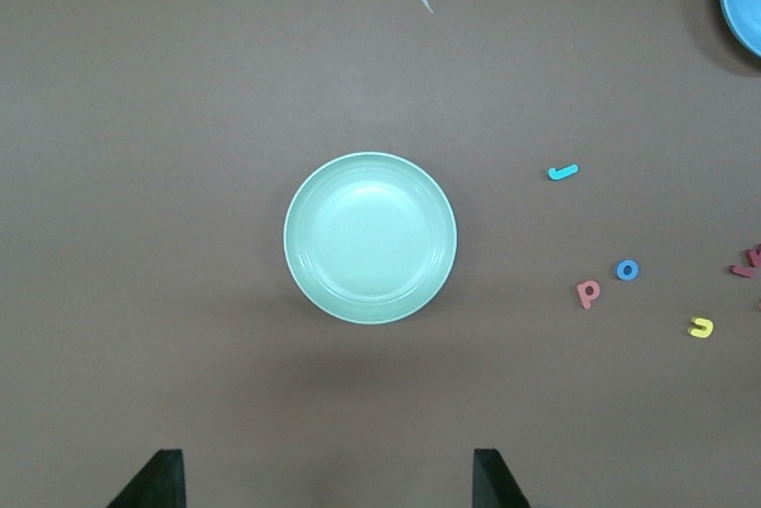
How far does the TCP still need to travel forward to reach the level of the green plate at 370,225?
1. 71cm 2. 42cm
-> 2. 42cm
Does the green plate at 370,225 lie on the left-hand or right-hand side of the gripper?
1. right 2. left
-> 1. right
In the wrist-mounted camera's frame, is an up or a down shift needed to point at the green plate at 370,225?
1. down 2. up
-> 2. up
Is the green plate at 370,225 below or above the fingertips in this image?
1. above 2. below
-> 1. above
